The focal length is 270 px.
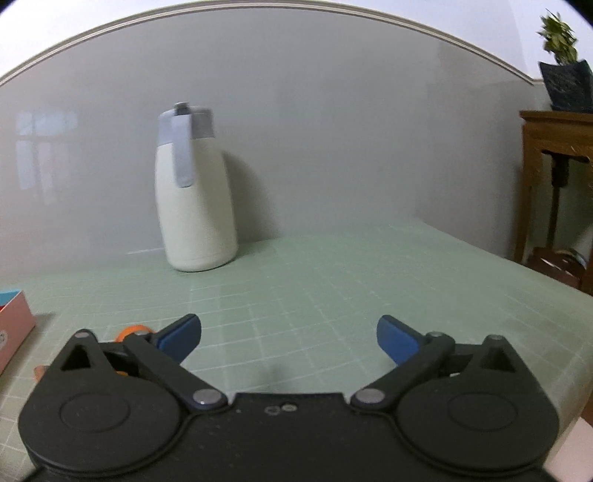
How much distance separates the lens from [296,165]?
55.3cm

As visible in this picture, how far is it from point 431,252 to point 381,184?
9.48 inches

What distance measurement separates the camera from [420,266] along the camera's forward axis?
38.4 cm

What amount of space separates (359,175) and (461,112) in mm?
409

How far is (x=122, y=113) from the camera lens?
43.5 cm

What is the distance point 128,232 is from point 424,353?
586 millimetres

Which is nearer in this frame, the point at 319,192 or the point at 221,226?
the point at 221,226

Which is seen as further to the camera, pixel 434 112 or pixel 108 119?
pixel 434 112

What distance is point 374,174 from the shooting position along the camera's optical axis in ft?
1.97

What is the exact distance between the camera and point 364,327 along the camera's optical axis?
0.26 metres

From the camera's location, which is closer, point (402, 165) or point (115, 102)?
point (115, 102)

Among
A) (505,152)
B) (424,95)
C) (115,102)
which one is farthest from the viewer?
(505,152)

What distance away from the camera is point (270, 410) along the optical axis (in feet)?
0.17

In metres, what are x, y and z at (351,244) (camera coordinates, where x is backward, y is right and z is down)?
(-0.498, 0.112, -0.014)

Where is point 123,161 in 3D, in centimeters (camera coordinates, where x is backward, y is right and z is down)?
(-46.6, -34.1, -18.5)

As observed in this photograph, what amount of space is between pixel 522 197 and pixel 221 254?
0.84 m

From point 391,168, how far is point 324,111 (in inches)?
8.23

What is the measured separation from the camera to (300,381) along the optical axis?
0.21 meters

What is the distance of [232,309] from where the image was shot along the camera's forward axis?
32.3 centimetres

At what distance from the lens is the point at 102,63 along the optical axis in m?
0.38

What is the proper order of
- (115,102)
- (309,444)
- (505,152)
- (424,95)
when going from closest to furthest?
(309,444) → (115,102) → (424,95) → (505,152)

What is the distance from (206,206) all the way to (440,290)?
354 millimetres

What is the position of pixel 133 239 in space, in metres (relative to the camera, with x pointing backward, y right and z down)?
(-0.517, -0.332, -0.028)
